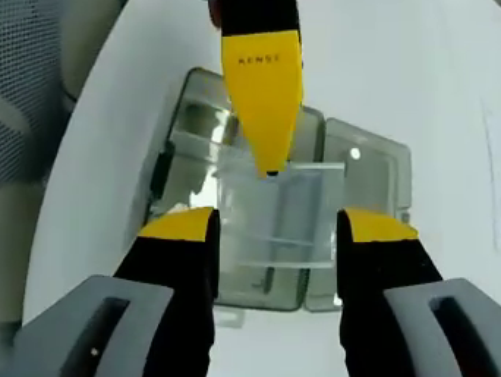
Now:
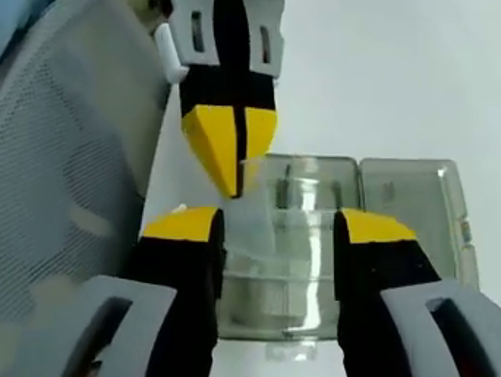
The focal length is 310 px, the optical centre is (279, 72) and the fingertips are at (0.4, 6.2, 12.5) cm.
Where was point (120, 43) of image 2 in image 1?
out of view
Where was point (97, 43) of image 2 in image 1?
out of view
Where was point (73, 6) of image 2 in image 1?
out of view
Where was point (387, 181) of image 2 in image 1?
[345, 148]
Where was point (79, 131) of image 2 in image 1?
[24, 0]
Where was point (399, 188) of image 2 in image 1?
[353, 159]
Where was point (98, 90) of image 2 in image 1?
out of view
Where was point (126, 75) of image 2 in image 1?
out of view
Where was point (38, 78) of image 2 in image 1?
out of view
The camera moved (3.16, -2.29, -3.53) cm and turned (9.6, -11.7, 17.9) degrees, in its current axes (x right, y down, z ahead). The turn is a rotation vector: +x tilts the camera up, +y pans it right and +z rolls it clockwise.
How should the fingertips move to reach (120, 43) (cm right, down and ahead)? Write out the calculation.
In image 1: out of view, so can't triangulate
Estimated depth ≈ 30.1 cm
Right of the camera ≈ -17.0 cm
Down from the camera ≈ -3.2 cm
Offset = (right, down, depth) - fingertips = (-17.0, -3.2, 30.1) - (0.4, 6.2, 12.5) = (-17.4, -9.4, 17.6) cm
Is that point where the fingertips would close? no
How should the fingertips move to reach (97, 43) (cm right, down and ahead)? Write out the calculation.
In image 1: out of view, so can't triangulate
Estimated depth ≈ 27.4 cm
Right of the camera ≈ -18.4 cm
Down from the camera ≈ -3.0 cm
Offset = (right, down, depth) - fingertips = (-18.4, -3.0, 27.4) - (0.4, 6.2, 12.5) = (-18.8, -9.2, 14.9) cm
Is that point where the fingertips would close? no
